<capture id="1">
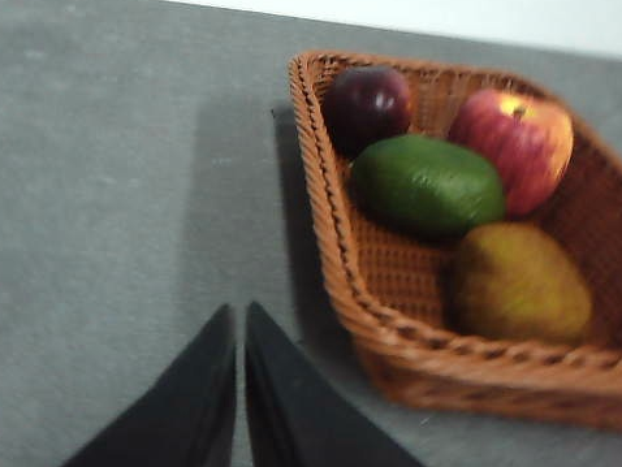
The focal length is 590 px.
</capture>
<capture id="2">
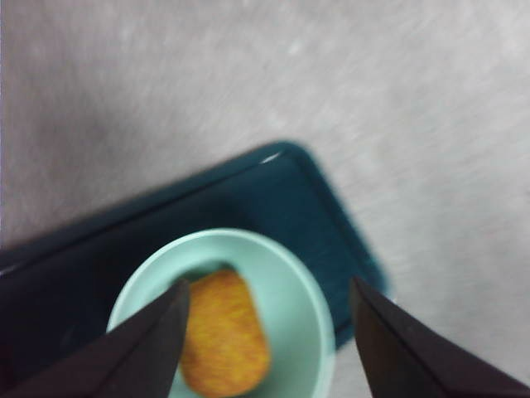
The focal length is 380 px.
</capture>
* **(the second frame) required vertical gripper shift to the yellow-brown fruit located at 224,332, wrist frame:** Down by 78 mm.
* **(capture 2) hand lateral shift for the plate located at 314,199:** Right by 35 mm.
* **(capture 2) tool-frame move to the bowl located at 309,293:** Right by 22 mm / down by 65 mm / forward by 92 mm.
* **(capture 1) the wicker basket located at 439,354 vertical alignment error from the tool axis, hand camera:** Down by 56 mm.
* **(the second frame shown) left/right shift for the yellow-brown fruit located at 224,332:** Left by 28 mm.
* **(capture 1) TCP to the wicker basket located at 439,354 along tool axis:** 64 mm.
